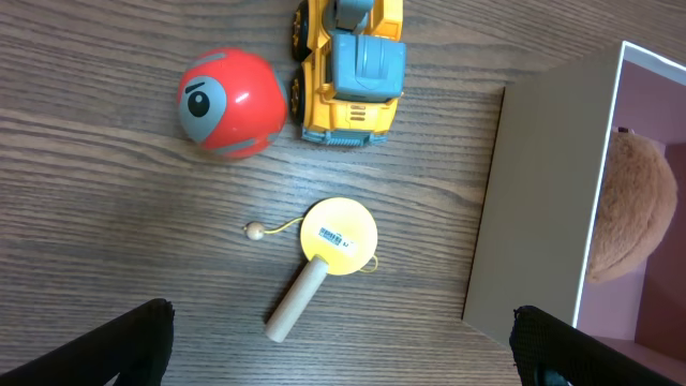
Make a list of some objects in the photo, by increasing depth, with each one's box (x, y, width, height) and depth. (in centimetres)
- red ball: [177, 48, 110, 111]; 16.8 cm
- yellow toy truck: [290, 0, 116, 146]; 17.7 cm
- brown plush toy: [586, 132, 91, 151]; 20.4 cm
- white box: [463, 42, 223, 303]; 22.1 cm
- yellow rattle drum: [266, 197, 111, 145]; 22.6 cm

